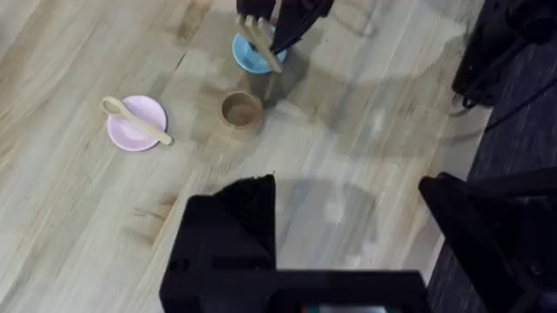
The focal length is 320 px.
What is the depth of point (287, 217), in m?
0.434
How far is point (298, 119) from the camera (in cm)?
45.8
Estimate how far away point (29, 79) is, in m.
0.449
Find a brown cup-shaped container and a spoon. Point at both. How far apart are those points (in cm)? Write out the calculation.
Brown cup-shaped container: at (240, 114), depth ~ 42.9 cm
Spoon: at (113, 105), depth ~ 43.6 cm
Difference across the image ~ 17.6 cm
Depth difference = 43.6 - 42.9 = 0.7 cm
Distance = sqrt(difference across the image**2 + depth difference**2) = sqrt(17.6**2 + 0.7**2) = 17.6 cm
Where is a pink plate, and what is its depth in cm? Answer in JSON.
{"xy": [128, 137], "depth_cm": 43.7}
